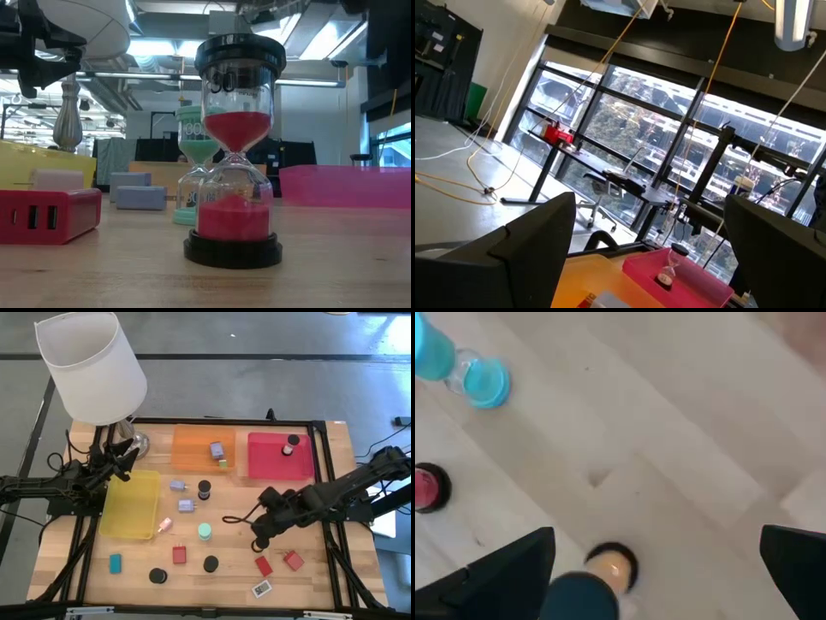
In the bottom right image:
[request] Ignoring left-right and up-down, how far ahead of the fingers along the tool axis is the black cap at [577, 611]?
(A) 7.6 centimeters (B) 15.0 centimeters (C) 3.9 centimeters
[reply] C
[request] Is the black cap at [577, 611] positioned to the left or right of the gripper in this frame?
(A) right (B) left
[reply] B
